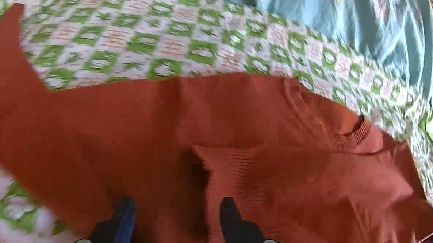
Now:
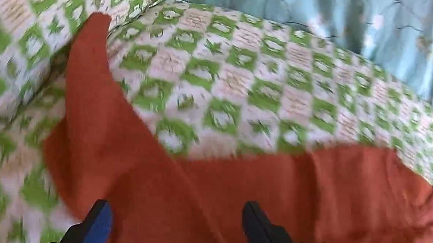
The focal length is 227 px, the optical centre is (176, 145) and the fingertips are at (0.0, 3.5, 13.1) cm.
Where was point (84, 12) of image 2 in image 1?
[5, 4]
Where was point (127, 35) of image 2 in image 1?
[39, 19]
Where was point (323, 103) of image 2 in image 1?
[202, 43]
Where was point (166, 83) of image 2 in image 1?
[60, 47]
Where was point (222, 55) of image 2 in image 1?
[109, 21]
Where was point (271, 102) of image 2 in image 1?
[147, 47]
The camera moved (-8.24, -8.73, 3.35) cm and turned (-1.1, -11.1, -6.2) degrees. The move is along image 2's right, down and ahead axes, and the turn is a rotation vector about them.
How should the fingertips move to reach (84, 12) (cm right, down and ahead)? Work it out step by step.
Same point in image 1: (5, 4)
Lens distortion: too large to triangulate
Depth ≈ 23.9 cm
Right of the camera ≈ -12.0 cm
Down from the camera ≈ -17.2 cm
From the fingertips = (right, down, depth) - fingertips = (-12.0, -17.2, 23.9) - (0.0, 3.5, 13.1) = (-12.0, -20.7, 10.8) cm
If I closed now, would that point be between the fingertips? no
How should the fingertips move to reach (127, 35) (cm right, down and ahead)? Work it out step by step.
Same point in image 1: (39, 19)
Lens distortion: too large to triangulate
Depth ≈ 30.0 cm
Right of the camera ≈ -7.3 cm
Down from the camera ≈ -16.2 cm
From the fingertips = (right, down, depth) - fingertips = (-7.3, -16.2, 30.0) - (0.0, 3.5, 13.1) = (-7.3, -19.7, 16.9) cm
If I closed now, would that point be between the fingertips? no
